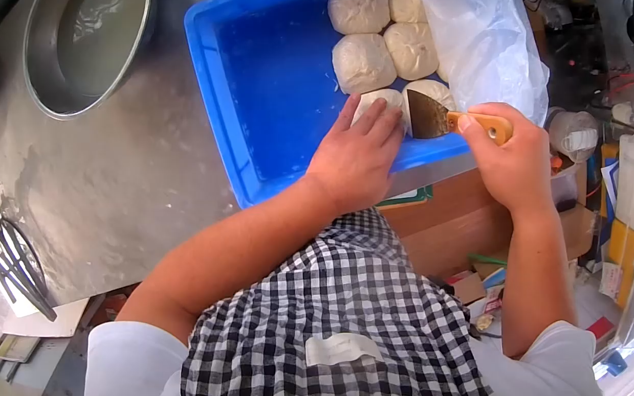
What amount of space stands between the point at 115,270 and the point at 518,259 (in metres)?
0.701

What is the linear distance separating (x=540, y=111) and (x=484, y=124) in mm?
148

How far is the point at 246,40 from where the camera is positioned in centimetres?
40.7

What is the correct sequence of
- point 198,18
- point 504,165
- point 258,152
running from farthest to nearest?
point 258,152 > point 198,18 > point 504,165

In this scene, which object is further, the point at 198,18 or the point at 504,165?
the point at 198,18

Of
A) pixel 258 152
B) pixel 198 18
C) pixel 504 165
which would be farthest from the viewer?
pixel 258 152

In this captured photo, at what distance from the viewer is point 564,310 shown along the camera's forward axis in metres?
0.261

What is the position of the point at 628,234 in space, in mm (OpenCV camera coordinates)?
(1356, 183, 870)

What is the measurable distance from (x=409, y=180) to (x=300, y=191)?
1.245 feet

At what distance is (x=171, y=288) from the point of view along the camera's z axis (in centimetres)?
26.4

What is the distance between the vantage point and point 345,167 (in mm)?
366

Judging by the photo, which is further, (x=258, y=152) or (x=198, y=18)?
(x=258, y=152)

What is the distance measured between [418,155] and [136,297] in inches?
14.85

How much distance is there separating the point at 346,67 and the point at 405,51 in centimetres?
8.5

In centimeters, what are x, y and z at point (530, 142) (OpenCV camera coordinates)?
(20.0, -5.3, 24.7)

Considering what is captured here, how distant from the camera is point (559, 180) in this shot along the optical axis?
124.1 cm

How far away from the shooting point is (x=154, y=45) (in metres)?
0.410

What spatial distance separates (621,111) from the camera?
2.456 feet

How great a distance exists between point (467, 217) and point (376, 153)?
4.086 feet

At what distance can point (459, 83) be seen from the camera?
1.242 feet

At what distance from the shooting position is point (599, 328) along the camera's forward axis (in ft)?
3.710

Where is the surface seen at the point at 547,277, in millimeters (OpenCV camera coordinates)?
(241, 88, 261)
